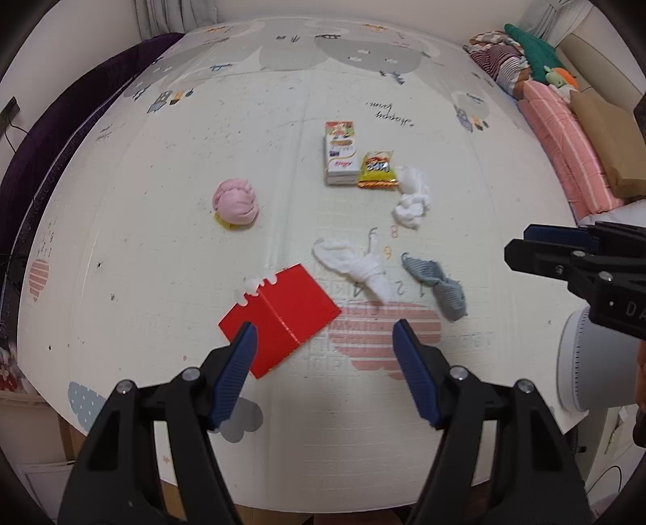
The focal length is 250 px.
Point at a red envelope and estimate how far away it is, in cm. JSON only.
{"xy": [288, 310], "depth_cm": 27.8}
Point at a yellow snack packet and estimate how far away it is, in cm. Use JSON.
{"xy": [378, 172], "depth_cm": 38.1}
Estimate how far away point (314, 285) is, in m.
0.325
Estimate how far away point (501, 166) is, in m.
0.453
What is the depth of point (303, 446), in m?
0.254
